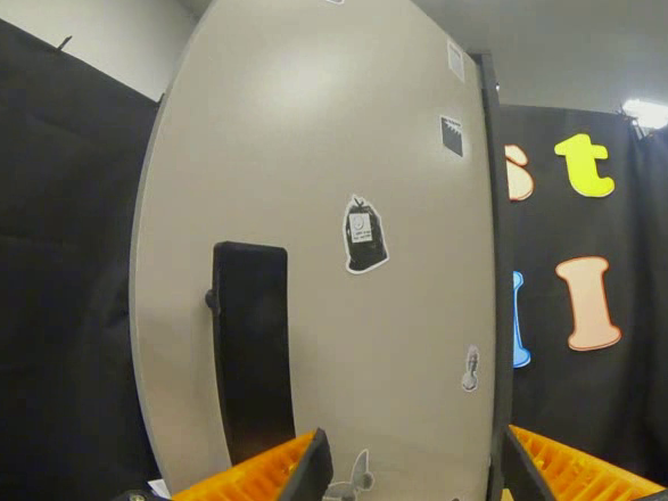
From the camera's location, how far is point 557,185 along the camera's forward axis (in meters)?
0.963

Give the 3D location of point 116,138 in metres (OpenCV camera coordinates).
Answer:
(-0.827, -0.466, 1.110)

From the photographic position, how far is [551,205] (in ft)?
3.101

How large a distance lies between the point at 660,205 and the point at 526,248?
495 mm

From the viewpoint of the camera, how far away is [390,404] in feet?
0.775

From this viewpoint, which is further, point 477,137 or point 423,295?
point 477,137

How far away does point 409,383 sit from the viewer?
25.0cm

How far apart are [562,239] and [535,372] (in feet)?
1.461

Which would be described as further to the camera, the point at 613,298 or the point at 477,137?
the point at 613,298

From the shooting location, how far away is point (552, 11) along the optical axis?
137.5cm

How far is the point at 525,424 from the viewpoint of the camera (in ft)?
2.502

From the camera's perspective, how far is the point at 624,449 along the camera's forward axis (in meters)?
0.637

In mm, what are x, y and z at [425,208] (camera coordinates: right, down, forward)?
(73, -39, 287)

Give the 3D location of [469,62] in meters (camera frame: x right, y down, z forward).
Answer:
(0.164, -0.291, 0.401)

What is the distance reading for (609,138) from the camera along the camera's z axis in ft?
3.169

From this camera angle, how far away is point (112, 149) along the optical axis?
1.088m

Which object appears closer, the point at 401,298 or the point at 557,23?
the point at 401,298

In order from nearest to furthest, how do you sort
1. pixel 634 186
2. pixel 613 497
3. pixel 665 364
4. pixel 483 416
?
1. pixel 613 497
2. pixel 483 416
3. pixel 665 364
4. pixel 634 186

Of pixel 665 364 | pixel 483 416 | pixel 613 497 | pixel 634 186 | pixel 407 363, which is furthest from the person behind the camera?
pixel 634 186

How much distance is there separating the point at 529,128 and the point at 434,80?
984 mm

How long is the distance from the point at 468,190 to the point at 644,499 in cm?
33.6

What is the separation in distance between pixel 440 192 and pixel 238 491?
0.291 metres

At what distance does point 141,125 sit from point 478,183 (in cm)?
138.4
